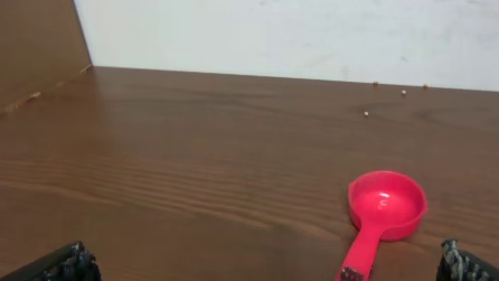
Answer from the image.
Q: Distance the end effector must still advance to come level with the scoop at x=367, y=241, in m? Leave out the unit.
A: 0.154
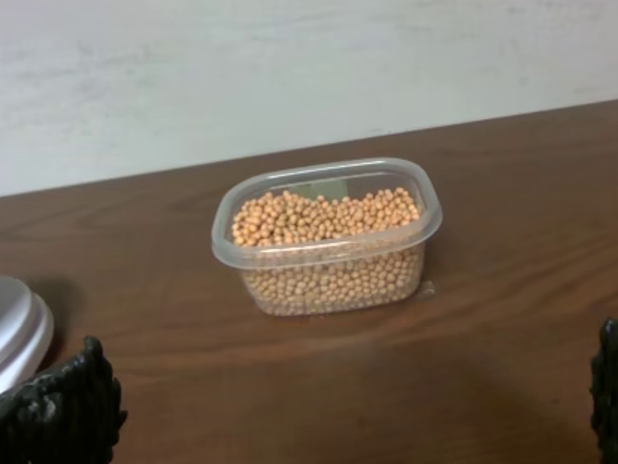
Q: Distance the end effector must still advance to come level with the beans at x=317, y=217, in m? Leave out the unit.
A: 0.261
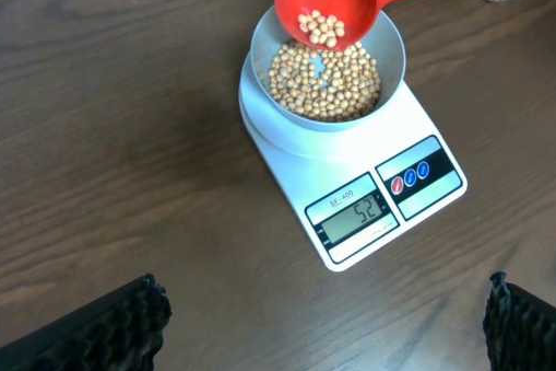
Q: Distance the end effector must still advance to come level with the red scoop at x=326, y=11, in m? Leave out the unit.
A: 0.185
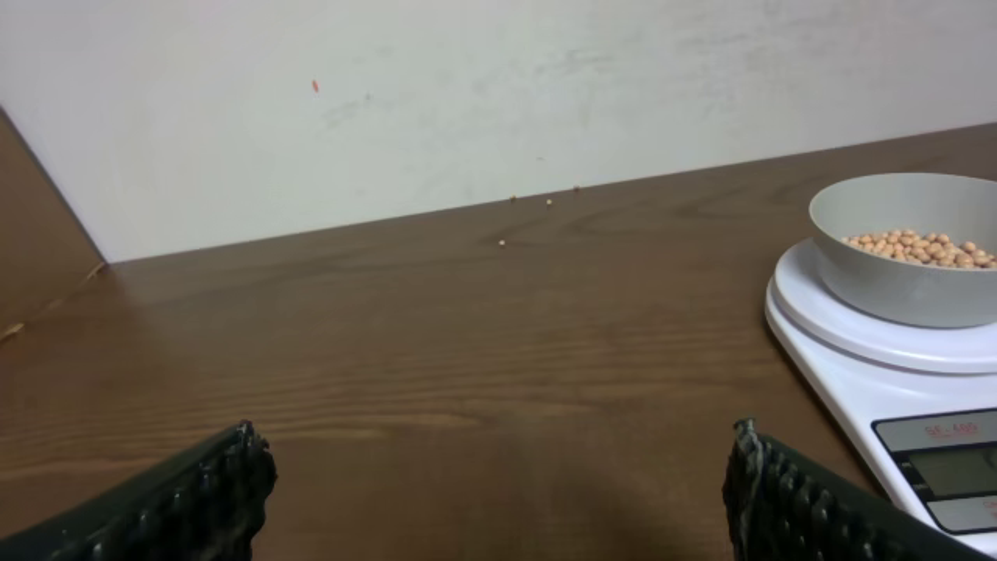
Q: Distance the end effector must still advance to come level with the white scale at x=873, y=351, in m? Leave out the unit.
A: 0.157
